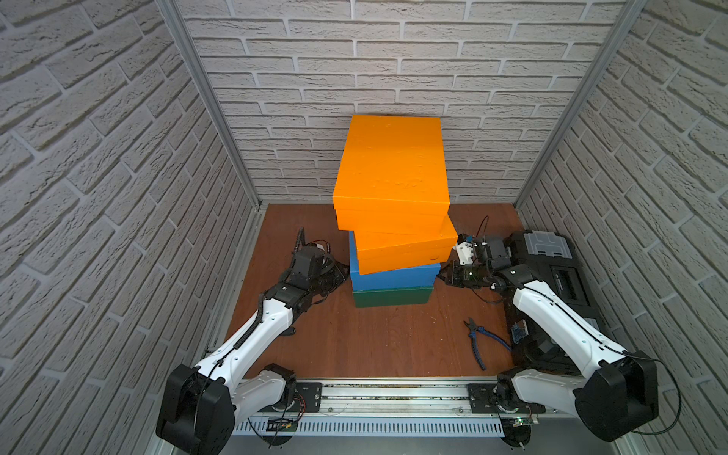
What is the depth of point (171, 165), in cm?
73.8
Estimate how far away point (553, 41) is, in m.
0.780
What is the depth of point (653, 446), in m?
0.676
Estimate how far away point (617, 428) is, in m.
0.402
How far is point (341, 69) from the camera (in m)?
0.840
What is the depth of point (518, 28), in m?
0.758
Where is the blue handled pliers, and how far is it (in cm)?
(474, 328), 87.2 cm
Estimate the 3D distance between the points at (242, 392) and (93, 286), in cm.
35.9
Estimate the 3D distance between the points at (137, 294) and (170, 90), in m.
0.531
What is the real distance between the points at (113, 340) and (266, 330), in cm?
36.7
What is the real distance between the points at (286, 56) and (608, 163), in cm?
99.0
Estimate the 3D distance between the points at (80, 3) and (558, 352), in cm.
123.4
